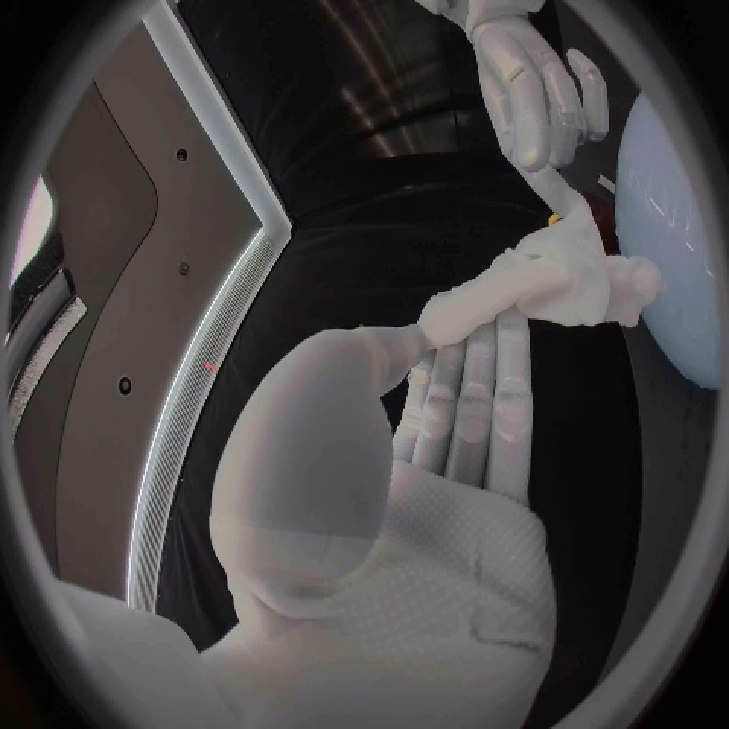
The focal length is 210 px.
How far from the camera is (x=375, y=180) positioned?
109.0 cm

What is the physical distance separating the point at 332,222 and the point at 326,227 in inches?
2.31

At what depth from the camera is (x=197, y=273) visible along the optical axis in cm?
98.1

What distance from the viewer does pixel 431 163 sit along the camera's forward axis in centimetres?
91.3

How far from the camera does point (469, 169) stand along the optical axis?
833 millimetres

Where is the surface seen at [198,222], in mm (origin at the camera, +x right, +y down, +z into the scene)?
(-1024, -701, 918)

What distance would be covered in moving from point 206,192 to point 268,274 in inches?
25.67

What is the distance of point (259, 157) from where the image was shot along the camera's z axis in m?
1.104

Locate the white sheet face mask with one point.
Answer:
(559, 282)

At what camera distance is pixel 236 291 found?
1.205m

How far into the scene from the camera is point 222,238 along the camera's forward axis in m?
1.073

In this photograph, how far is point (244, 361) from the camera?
1091 mm

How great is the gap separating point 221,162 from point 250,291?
77.1cm

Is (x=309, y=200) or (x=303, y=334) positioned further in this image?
(x=309, y=200)

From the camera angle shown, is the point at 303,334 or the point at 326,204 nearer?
the point at 303,334

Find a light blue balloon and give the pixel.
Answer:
(679, 250)

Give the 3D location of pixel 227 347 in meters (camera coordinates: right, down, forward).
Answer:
(-0.913, -0.090, 1.202)

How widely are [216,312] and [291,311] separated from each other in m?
0.548
